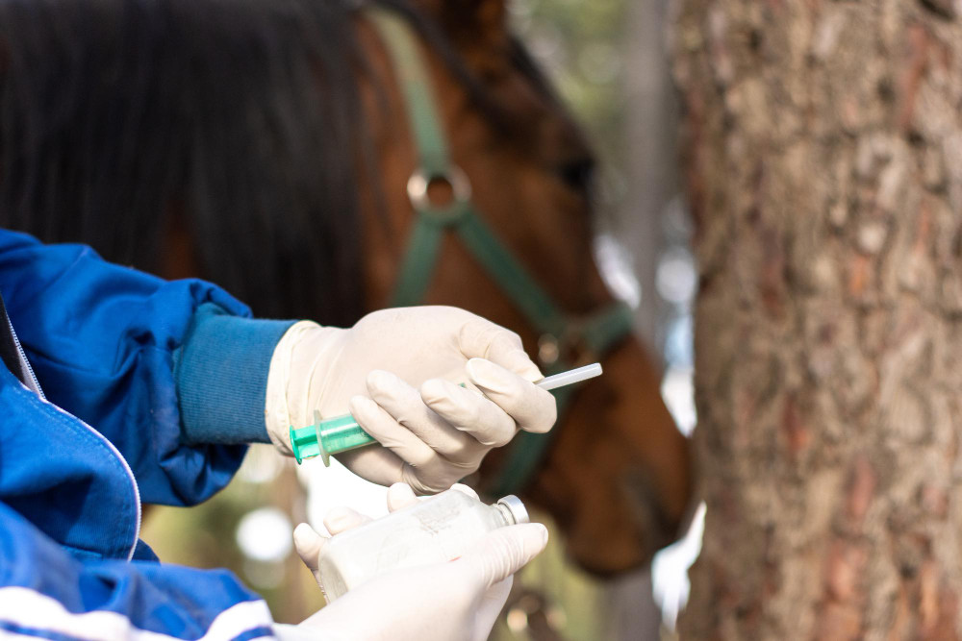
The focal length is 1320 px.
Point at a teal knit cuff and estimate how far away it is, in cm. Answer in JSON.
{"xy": [225, 376], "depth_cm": 73.0}
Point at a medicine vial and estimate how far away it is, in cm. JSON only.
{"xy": [413, 537], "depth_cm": 62.8}
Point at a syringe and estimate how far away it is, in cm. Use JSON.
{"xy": [357, 438], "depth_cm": 69.4}
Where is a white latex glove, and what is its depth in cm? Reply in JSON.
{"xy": [409, 390], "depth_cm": 66.6}
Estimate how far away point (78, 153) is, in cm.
99.4
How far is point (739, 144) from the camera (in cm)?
93.2
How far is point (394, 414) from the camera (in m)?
0.667
